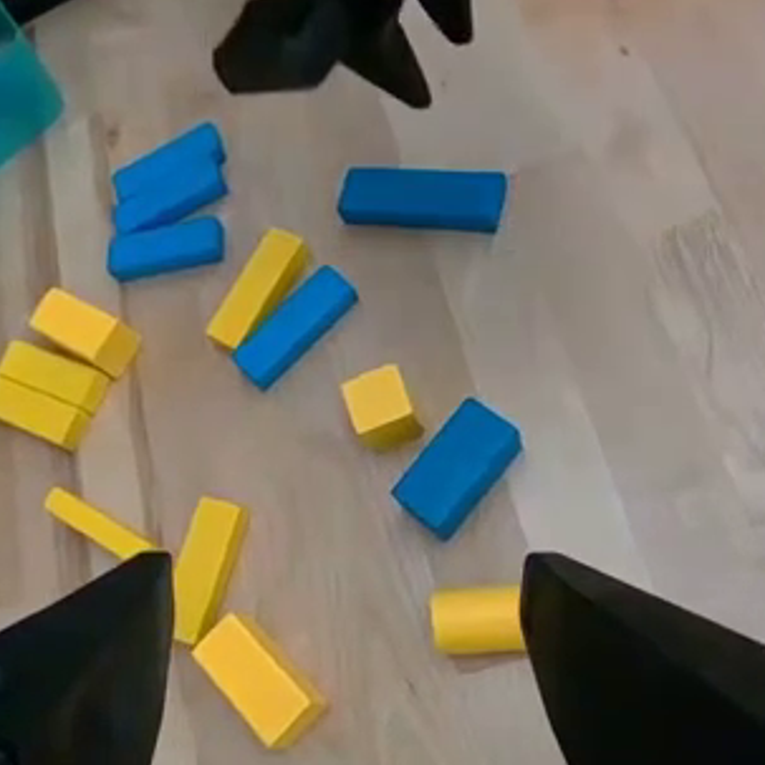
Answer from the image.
Query: Sorting the blue block at [470, 450] and the short yellow block at [79, 326] by pixel row counted from the top, largest first, which ends up first in the list: the blue block at [470, 450] or the short yellow block at [79, 326]?
Result: the blue block
Query: In a horizontally mirrored copy of this shot, the short yellow block at [79, 326] sits on which side of the blue block at [470, 450], right or left?
Result: right
Query: If the blue block at [470, 450] and the short yellow block at [79, 326] were both pushed rightward across the camera's view, which of the blue block at [470, 450] or the short yellow block at [79, 326] would be in the lead?
Result: the blue block
